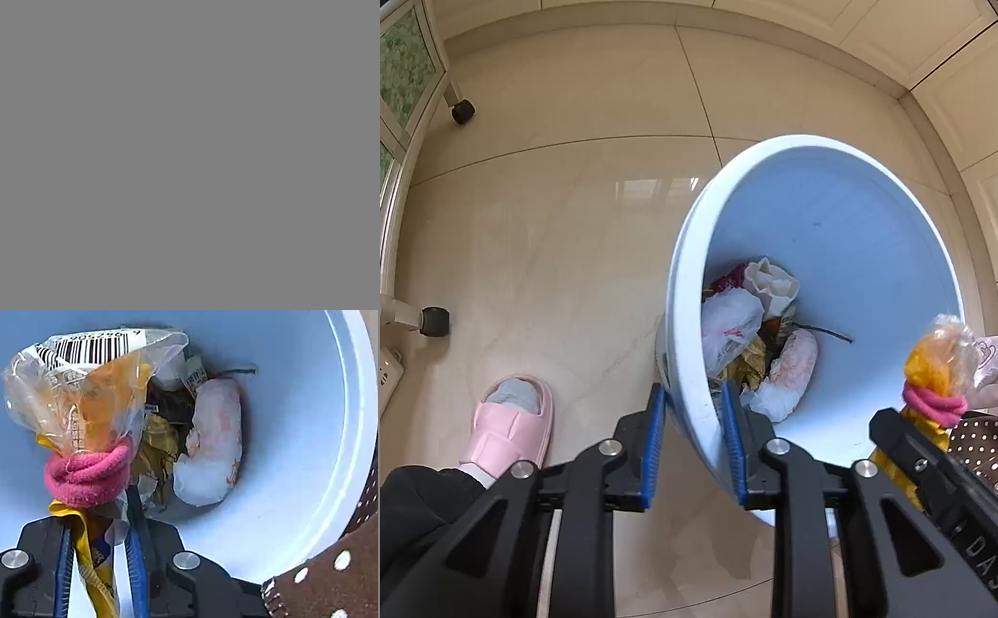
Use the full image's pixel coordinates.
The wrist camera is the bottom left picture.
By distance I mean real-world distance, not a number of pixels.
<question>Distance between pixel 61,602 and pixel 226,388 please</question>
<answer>Straight line: 9.8 inches.</answer>
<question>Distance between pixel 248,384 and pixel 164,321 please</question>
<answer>Straight line: 3.4 inches.</answer>
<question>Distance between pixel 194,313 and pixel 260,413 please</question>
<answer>Straight line: 3.7 inches.</answer>
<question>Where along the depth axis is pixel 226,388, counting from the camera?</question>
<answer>I'd estimate 11.4 inches.</answer>
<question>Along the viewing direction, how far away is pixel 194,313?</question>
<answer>Roughly 10.0 inches from the viewpoint.</answer>
